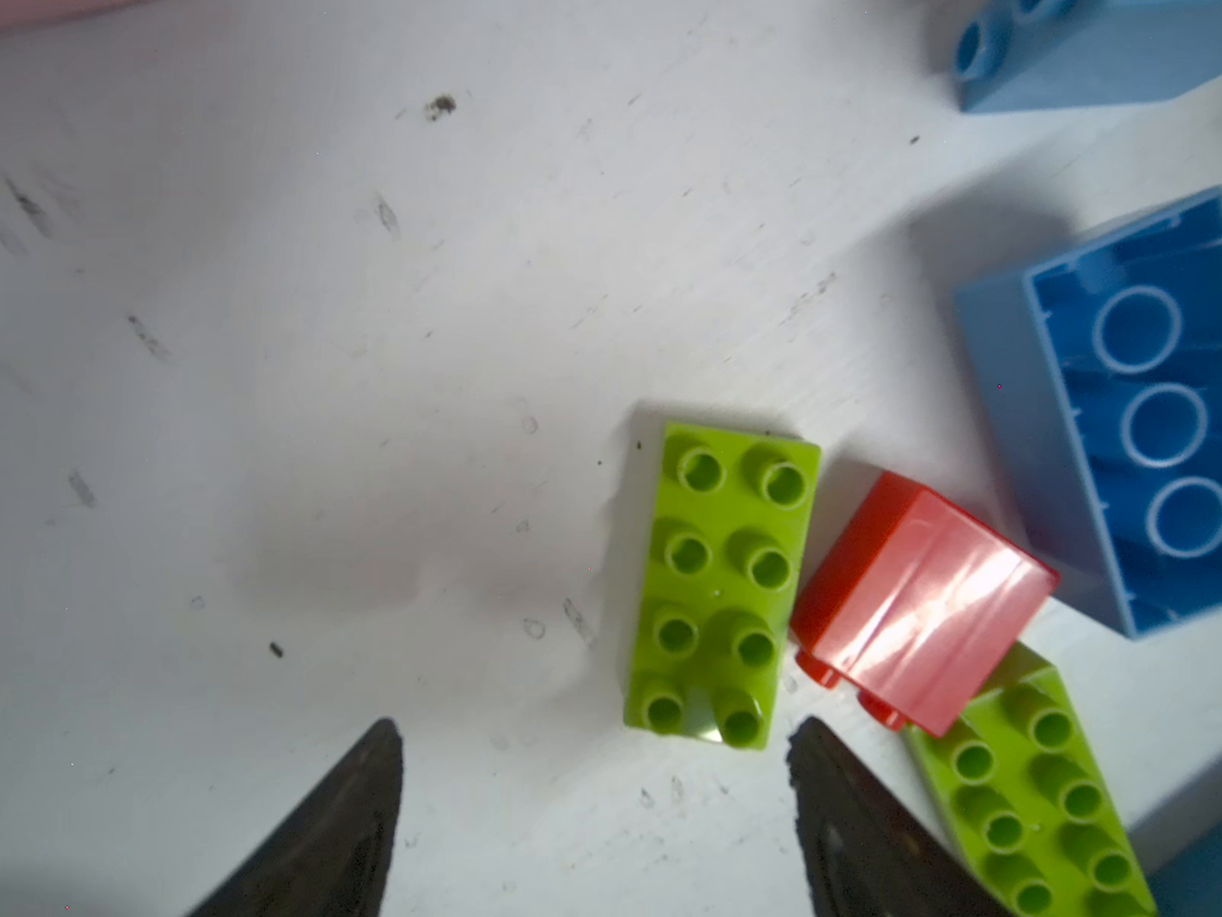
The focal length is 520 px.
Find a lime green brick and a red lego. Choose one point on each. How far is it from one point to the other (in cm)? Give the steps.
Lime green brick: at (738, 485), depth ≈ 10.6 cm
Red lego: at (916, 606), depth ≈ 10.2 cm
Offset across the image ≈ 4.1 cm
Depth offset = 10.6 - 10.2 = 0.4 cm
Total distance = √(offset across the image² + depth offset²) = √(4.1² + 0.4²) = 4.1 cm
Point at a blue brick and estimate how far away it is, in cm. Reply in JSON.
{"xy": [1114, 338], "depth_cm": 9.1}
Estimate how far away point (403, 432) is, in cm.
11.8
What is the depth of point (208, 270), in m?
0.12
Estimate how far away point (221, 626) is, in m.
0.13
